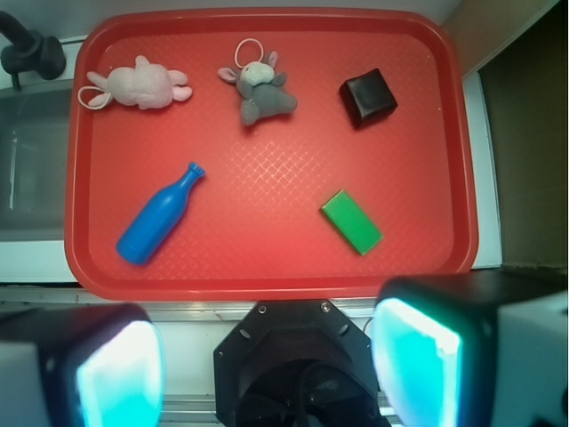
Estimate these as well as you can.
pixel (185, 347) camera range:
304 mm
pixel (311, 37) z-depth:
331 mm
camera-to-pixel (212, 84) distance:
325 mm
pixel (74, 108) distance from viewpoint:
309 mm
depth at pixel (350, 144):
320 mm
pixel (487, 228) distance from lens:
319 mm
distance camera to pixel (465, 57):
315 mm
